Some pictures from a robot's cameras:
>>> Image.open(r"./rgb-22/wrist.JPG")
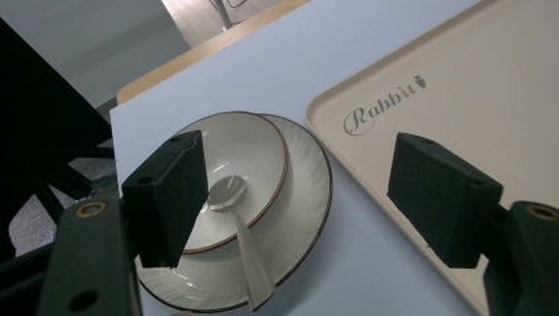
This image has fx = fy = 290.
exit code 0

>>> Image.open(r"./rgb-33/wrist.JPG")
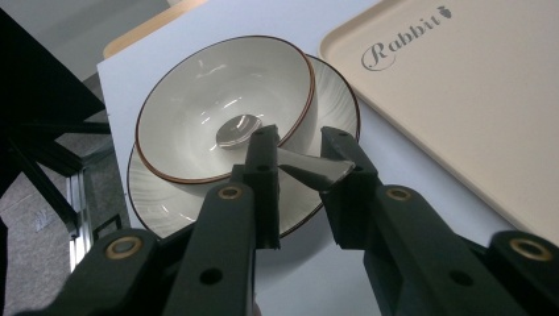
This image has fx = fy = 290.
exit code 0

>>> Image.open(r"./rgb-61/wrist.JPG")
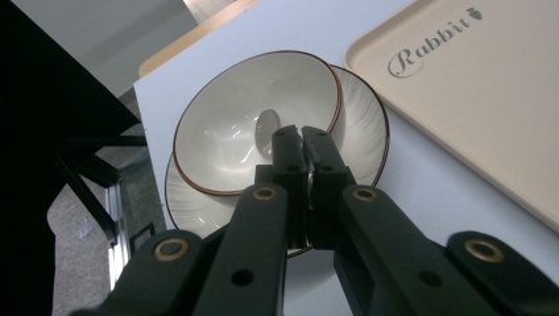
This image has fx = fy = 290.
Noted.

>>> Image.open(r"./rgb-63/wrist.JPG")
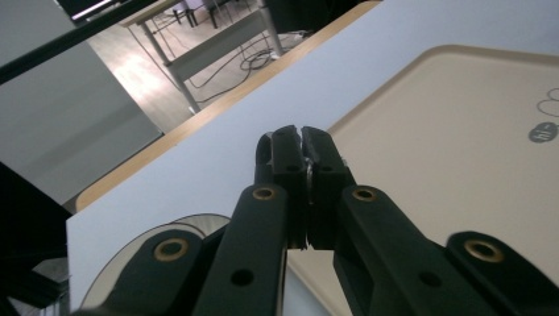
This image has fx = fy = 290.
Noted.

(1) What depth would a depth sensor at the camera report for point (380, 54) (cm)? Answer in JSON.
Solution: {"estimate_cm": 47.5}
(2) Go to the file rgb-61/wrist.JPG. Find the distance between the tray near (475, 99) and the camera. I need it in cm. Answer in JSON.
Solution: {"estimate_cm": 21.1}
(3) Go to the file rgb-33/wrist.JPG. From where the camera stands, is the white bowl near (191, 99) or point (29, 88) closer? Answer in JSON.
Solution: {"estimate": "white bowl near (191, 99)"}
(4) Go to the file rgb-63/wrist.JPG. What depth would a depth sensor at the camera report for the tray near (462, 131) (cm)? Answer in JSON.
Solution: {"estimate_cm": 30.5}
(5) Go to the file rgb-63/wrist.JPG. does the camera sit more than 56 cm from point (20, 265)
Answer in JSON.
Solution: {"estimate": true}
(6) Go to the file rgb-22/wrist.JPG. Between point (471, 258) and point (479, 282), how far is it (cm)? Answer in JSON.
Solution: {"estimate_cm": 13.2}
